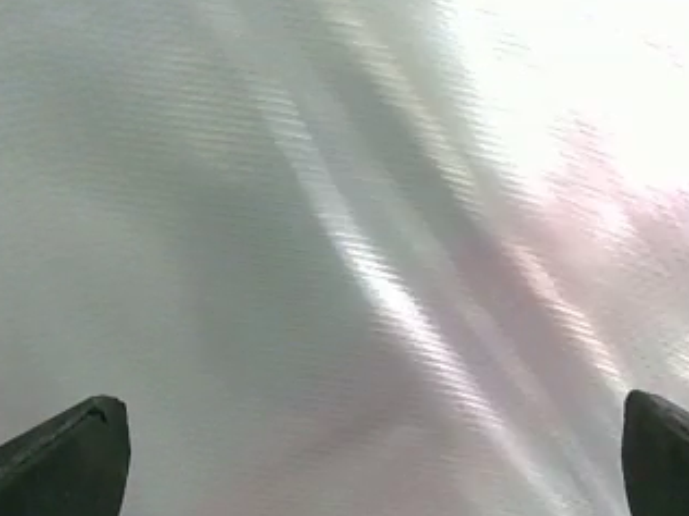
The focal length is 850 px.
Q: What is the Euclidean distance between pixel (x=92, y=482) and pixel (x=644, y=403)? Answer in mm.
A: 89 millimetres.
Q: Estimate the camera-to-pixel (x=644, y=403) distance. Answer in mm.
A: 137 millimetres.
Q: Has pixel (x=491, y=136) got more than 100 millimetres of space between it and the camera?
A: Yes.
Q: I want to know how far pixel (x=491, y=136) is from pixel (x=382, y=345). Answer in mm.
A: 60 millimetres.
